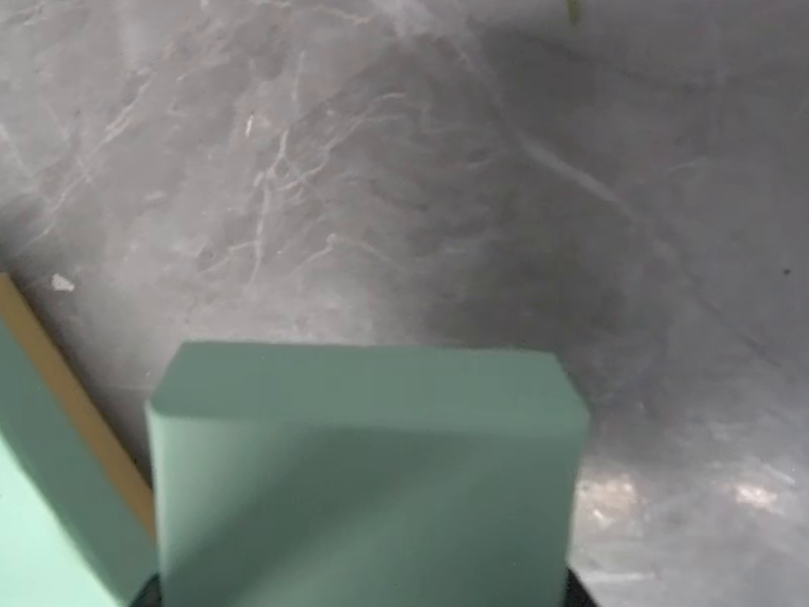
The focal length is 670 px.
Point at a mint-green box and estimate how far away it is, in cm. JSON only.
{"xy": [365, 478], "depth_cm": 7.9}
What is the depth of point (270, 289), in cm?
15.2
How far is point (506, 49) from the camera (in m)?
0.13
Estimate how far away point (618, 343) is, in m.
0.13
